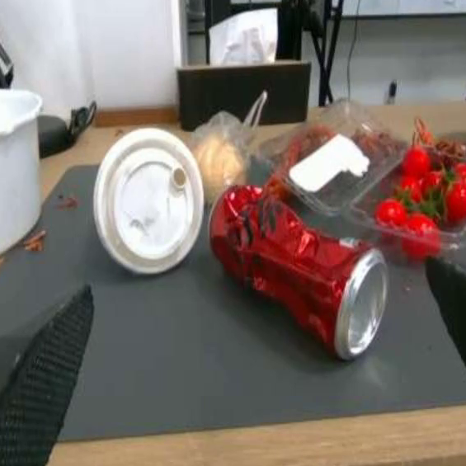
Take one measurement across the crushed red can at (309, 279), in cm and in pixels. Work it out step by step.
Physical span: about 13.4 cm
Endpoints: (210, 229), (382, 316)
Span in the image = sqrt((382 - 210)^2 + (316 - 229)^2) = 193 px
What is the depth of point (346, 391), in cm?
23.9
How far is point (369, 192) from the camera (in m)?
0.39
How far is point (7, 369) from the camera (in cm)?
8.4
